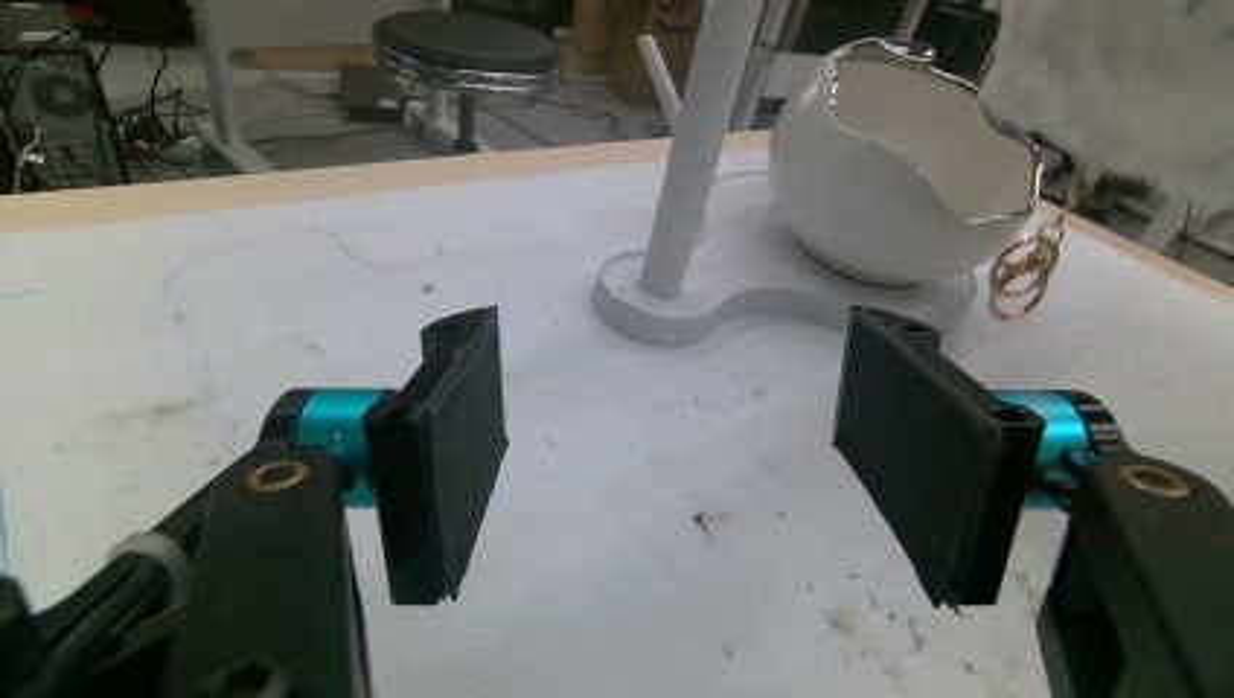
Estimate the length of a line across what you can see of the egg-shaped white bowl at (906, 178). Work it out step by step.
Physical size ≈ 12.4 cm
Edge pixels: (803, 80), (985, 261)
Size in pixels = √((985 − 803)² + (261 − 80)²) = 257 px
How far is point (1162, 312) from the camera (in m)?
0.42
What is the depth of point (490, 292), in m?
0.29
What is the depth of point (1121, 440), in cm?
7.8
